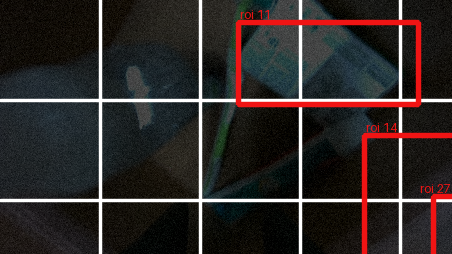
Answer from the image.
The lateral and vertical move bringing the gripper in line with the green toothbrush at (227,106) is 1 mm right and 12 mm up.
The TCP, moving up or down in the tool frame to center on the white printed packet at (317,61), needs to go 48 mm up.
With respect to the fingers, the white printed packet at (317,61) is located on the right.
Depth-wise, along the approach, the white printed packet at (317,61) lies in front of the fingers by 69 mm.
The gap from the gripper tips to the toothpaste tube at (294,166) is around 82 mm.
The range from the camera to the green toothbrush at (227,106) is 168 mm.
